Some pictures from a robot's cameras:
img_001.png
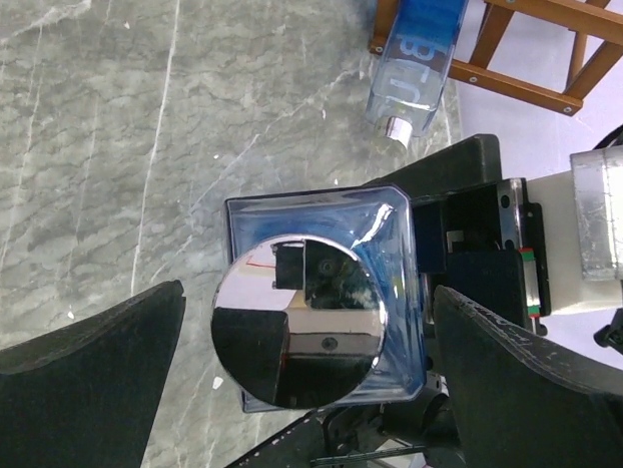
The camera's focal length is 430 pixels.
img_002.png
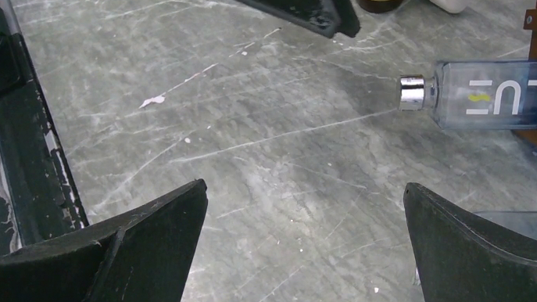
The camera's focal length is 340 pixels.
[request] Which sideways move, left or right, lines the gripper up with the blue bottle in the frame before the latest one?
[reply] right
